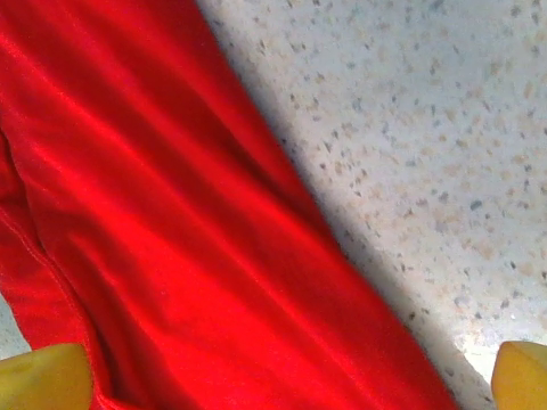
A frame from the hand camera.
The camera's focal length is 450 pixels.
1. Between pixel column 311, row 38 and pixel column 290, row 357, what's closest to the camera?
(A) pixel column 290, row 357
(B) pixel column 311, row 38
B
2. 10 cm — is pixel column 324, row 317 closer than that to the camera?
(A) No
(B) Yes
A
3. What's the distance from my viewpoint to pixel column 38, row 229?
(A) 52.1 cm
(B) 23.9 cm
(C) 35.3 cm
B
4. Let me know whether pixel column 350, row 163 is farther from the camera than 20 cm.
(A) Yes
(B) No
B
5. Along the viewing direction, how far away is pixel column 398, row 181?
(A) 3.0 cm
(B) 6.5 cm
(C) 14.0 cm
C
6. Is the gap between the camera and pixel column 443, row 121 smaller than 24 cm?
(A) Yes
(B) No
A
